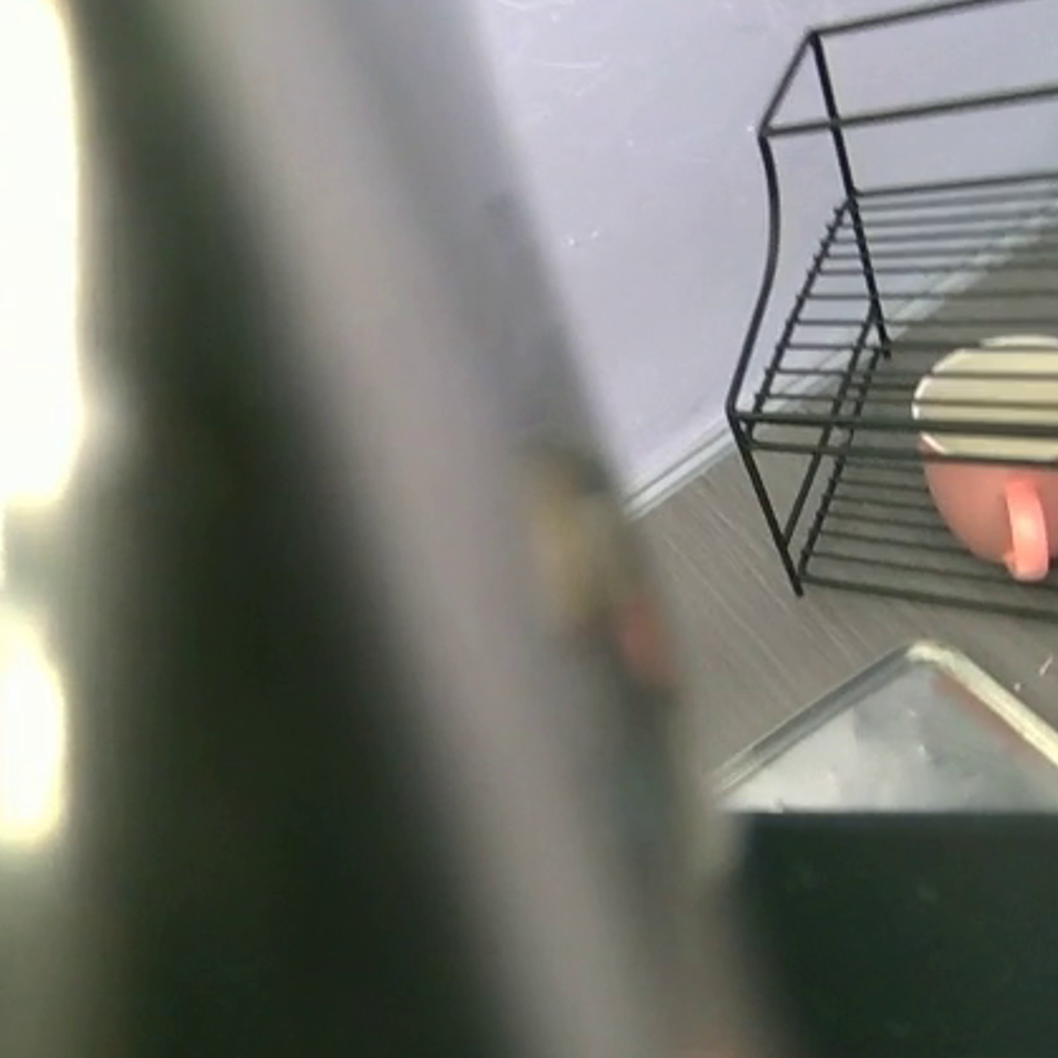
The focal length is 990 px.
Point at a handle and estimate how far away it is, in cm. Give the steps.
Position in the image: (1026, 556)
Endpoints: (1026, 478), (1026, 582)
Size in pixels = 582 − 478 = 104 px
Actual size ≈ 4.8 cm
Distance from the camera = focal length × actual size / size in pixels = 990 × 4.8 / 104 = 45.7 cm
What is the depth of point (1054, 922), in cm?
3.2
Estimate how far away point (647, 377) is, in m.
0.71
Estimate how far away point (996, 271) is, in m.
0.66
